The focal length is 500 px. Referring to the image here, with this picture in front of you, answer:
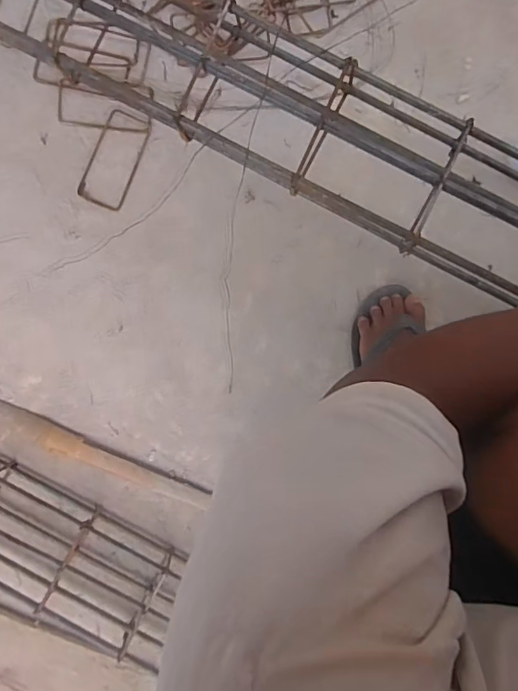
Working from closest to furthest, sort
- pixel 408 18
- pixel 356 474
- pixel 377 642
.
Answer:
pixel 377 642 → pixel 356 474 → pixel 408 18

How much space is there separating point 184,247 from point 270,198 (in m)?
0.15

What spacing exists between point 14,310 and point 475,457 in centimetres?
73.2

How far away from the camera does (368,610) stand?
198mm

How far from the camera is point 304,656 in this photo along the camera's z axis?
0.17m

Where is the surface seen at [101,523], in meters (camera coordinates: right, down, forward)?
(-0.251, 0.277, 0.827)

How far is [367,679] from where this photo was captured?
17.9 cm

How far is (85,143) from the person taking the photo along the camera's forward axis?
0.76m

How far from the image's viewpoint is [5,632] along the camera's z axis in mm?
869

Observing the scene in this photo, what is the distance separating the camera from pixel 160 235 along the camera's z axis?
0.76 m

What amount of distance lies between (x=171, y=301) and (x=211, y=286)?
0.233ft

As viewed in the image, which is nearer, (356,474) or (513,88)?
(356,474)

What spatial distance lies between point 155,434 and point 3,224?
41.4 cm

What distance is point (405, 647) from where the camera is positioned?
197mm

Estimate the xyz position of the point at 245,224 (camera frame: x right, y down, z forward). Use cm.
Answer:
(-2.2, -19.1, 75.8)

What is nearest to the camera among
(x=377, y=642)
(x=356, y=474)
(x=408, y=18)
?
(x=377, y=642)

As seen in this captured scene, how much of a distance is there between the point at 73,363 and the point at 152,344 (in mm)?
132

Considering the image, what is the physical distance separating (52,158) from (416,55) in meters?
0.60

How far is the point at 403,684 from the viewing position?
0.603 feet

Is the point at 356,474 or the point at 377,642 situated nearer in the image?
the point at 377,642

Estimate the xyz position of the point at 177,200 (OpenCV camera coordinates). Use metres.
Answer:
(-0.123, -0.221, 0.730)

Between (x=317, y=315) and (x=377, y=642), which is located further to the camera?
(x=317, y=315)

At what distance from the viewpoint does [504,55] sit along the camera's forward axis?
28.05 inches
